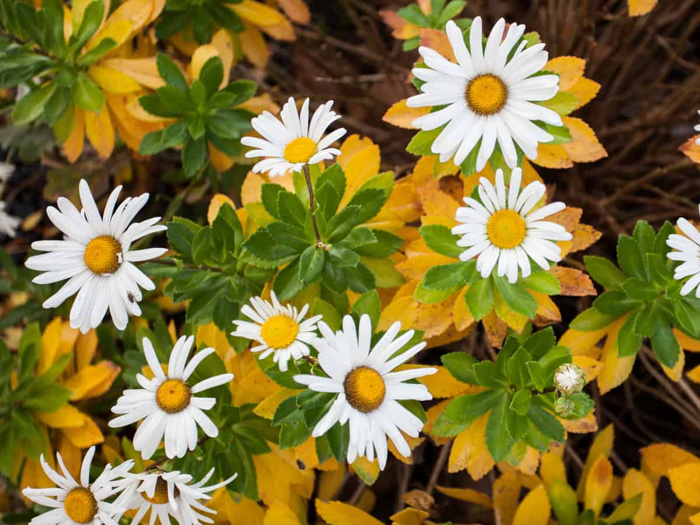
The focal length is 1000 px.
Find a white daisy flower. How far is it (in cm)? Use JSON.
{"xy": [486, 95], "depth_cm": 43.4}
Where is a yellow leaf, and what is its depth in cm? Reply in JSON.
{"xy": [472, 450], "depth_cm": 49.6}
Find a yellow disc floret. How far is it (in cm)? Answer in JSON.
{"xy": [364, 389], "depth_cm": 41.9}
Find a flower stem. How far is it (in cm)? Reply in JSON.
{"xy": [312, 205], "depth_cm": 45.9}
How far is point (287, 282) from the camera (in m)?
0.48
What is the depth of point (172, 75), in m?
0.56
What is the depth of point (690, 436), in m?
0.65
